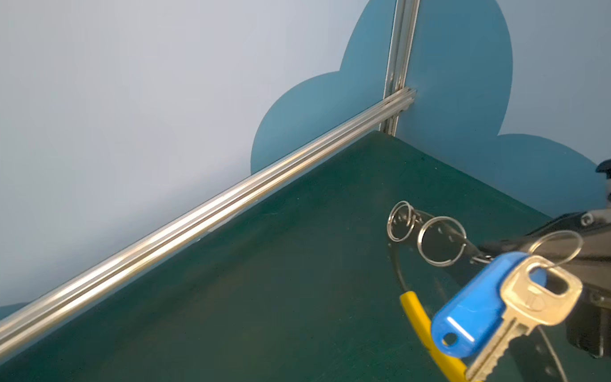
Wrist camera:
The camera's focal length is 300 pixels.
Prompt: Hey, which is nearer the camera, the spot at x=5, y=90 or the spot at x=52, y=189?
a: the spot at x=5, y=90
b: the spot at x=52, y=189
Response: a

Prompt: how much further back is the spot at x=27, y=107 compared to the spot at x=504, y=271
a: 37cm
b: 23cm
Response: b

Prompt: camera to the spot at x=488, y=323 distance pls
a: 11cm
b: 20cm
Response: a

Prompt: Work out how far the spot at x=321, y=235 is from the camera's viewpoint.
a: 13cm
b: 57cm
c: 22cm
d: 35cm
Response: b

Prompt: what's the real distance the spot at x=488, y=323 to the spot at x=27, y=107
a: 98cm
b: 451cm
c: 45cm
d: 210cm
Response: c

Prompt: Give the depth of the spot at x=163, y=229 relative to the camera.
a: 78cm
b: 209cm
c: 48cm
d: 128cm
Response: c

